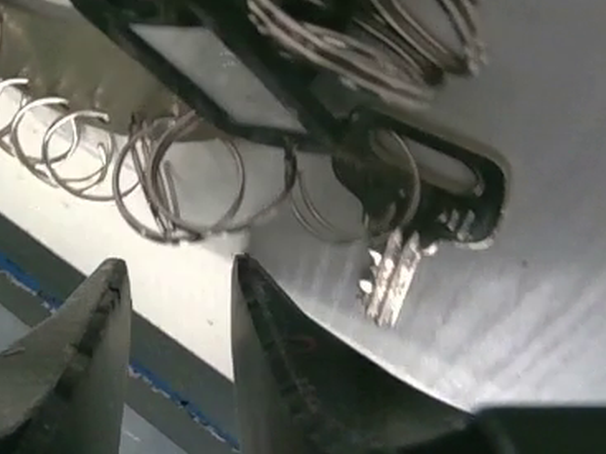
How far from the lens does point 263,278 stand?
12.7 centimetres

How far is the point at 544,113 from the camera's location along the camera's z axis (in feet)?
0.26

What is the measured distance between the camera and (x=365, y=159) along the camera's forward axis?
0.10 metres

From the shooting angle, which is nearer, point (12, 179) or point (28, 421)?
point (28, 421)

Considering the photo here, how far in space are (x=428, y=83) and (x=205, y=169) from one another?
2.24 inches

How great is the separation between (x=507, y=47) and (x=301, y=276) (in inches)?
2.85

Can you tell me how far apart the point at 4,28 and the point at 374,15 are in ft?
0.28

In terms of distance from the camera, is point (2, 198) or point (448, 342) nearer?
point (448, 342)

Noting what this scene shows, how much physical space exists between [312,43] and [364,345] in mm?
83

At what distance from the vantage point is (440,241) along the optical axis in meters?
0.10

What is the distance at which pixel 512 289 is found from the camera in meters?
0.11

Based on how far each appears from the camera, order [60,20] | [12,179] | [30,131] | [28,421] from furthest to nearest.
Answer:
[12,179], [30,131], [60,20], [28,421]

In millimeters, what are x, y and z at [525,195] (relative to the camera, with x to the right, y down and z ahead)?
(26, -4, 91)

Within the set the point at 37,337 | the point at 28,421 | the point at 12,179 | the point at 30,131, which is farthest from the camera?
the point at 12,179

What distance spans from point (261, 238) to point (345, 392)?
0.06m

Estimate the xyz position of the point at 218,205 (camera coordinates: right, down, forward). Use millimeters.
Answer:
(-16, -4, 133)

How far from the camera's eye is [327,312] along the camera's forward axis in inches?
5.69

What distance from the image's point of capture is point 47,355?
87 mm

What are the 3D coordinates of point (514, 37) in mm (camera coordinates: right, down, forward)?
(21, -19, 76)

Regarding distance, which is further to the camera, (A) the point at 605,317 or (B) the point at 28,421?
(A) the point at 605,317

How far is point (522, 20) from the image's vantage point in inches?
2.90

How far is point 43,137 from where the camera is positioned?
154 mm

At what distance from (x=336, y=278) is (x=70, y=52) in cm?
6.4
